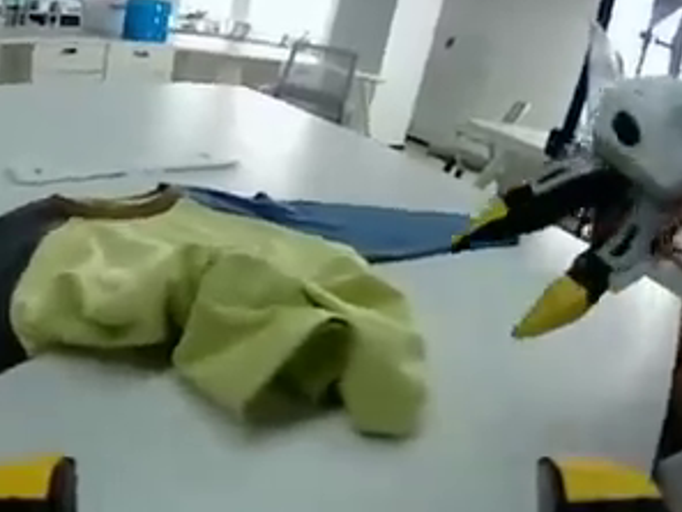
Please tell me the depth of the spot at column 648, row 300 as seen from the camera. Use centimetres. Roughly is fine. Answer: ~60 cm.
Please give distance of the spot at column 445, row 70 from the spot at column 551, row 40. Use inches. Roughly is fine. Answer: ~48 in.
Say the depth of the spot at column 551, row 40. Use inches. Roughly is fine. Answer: ~165 in.
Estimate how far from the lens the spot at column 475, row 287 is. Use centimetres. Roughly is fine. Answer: ~49 cm.
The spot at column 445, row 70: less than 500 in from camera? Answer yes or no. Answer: Yes.
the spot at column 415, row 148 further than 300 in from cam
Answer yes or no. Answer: No.
